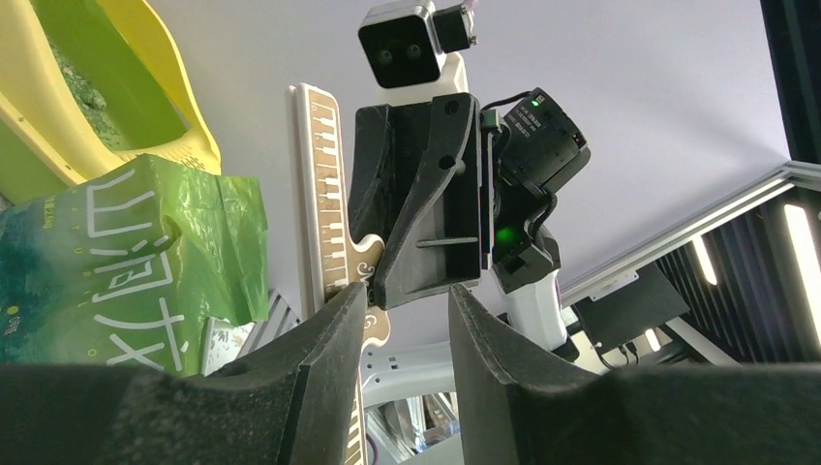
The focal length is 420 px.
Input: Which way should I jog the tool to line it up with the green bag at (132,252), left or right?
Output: It's left for the green bag at (132,252).
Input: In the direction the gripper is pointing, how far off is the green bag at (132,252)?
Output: Approximately 6.9 centimeters.
